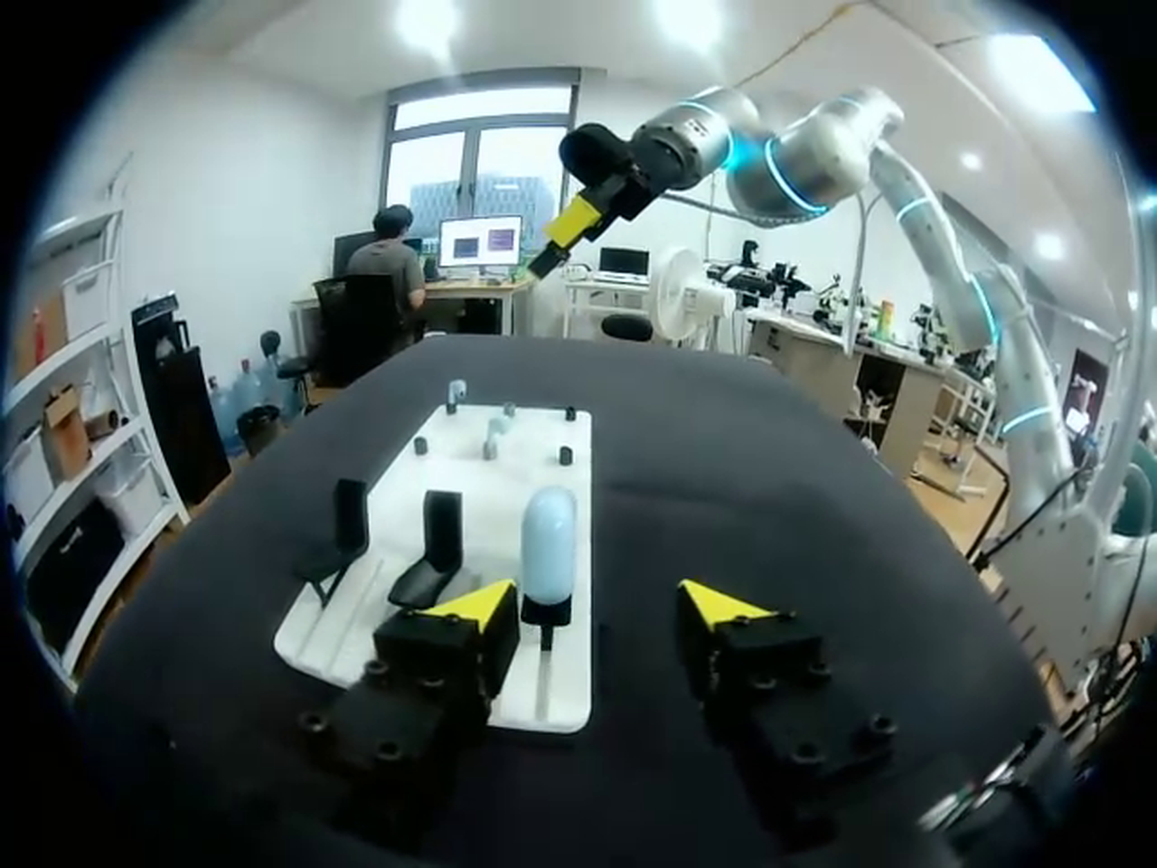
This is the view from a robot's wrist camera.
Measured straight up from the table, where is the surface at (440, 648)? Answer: 8.9 cm
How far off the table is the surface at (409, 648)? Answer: 8.8 cm
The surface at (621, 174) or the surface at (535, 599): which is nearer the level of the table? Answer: the surface at (535, 599)
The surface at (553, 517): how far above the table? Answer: 6.3 cm
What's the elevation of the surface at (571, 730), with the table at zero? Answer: 0.0 cm
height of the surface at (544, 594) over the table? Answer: 3.5 cm
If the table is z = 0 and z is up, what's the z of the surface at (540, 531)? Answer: 5.8 cm
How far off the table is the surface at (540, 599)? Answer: 3.3 cm
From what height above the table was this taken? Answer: 16.0 cm
